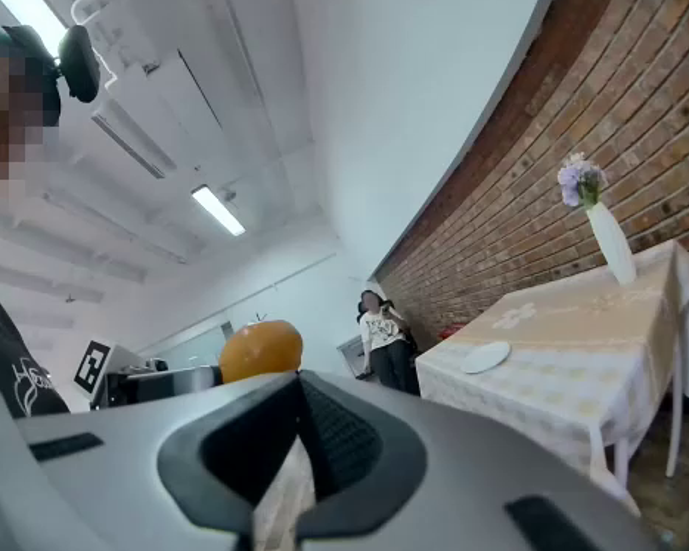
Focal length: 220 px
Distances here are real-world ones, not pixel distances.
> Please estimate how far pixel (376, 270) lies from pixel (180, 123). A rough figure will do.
Around 2.8 m.
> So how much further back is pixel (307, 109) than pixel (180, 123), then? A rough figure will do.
Around 0.9 m.
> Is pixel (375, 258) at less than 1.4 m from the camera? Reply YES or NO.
NO.
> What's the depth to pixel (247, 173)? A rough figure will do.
Around 2.6 m.
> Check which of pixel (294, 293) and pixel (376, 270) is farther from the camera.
Pixel (294, 293).
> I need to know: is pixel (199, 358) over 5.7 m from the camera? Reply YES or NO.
NO.
